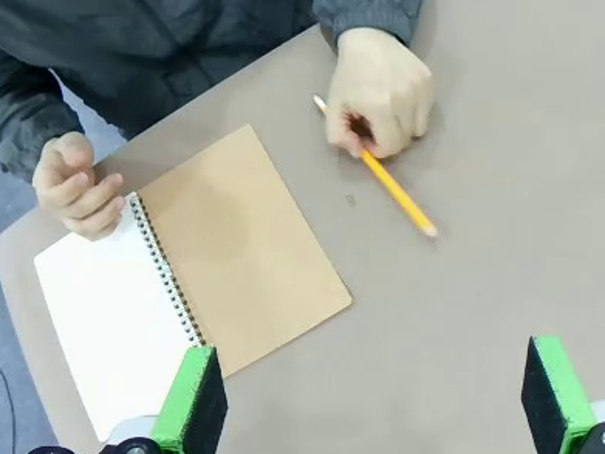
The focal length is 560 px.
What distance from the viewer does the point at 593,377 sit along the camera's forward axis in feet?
1.35

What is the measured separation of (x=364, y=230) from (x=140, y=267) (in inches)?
8.63

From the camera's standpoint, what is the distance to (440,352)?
0.45 meters

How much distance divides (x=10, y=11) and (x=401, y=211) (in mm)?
427

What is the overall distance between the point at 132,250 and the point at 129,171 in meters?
0.09

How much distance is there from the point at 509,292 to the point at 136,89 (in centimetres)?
47.5

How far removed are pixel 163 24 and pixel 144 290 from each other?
27.9cm

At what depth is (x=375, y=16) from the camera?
48.3 cm

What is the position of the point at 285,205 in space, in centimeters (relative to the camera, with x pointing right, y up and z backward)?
(-1.6, 2.0, -51.5)

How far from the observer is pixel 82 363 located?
51.9cm

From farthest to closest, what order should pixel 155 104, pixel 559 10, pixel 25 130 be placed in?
pixel 155 104 → pixel 25 130 → pixel 559 10

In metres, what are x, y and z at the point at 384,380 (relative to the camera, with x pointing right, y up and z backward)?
(0.067, -0.129, -0.453)

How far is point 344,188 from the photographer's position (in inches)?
19.98

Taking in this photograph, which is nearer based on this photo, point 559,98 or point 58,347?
point 559,98

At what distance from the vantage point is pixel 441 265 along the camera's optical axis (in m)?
0.47

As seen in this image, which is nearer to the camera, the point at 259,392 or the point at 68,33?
the point at 259,392

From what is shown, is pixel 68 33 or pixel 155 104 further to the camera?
pixel 155 104

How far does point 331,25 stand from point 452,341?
30.9cm

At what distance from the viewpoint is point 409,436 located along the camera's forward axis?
1.428ft

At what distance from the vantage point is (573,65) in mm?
487

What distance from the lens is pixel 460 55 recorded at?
517 mm

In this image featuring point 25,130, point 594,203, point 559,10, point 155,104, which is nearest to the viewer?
point 594,203

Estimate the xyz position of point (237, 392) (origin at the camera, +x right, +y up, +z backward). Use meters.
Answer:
(-0.058, -0.146, -0.478)
